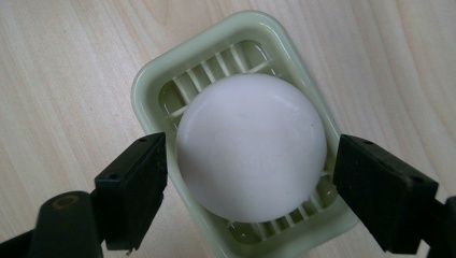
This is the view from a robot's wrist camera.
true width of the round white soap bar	2.5 inches
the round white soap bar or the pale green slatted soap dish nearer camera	the round white soap bar
